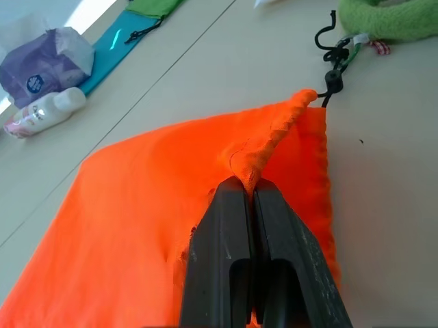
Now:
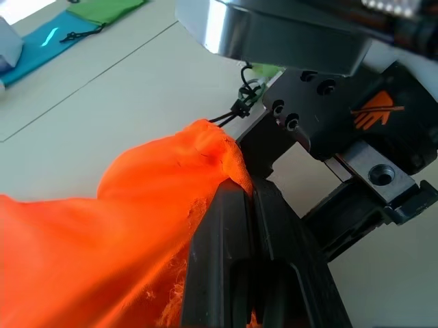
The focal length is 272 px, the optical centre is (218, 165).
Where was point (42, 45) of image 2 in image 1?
[110, 49]
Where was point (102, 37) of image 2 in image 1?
[163, 31]
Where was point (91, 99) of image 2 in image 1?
[162, 98]
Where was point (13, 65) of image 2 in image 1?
[89, 73]
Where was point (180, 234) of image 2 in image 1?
hidden
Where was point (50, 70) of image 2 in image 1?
[121, 73]
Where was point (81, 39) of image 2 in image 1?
[143, 37]
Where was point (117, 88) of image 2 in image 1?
[186, 83]
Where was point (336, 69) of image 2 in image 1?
moved
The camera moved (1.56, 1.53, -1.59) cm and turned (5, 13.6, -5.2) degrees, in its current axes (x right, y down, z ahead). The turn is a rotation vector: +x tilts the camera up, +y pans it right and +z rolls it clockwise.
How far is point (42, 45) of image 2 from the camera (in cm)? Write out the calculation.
Match in image 1: (110, 49)
Lens distortion: small
Corrected for the turn = (110, 49) rotated by (-5, -13.6, 5.2) degrees = (44, 50)
Shift in y = 50 - 45 = 5 px, too small to triangulate
Depth by eye: about 40.7 cm
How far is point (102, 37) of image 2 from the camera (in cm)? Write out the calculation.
Match in image 1: (163, 31)
Lens distortion: small
Corrected for the turn = (163, 31) rotated by (-5, -13.6, 5.2) degrees = (107, 43)
Shift in y = 43 - 37 = 6 px, too small to triangulate
Depth by eye: about 37.1 cm
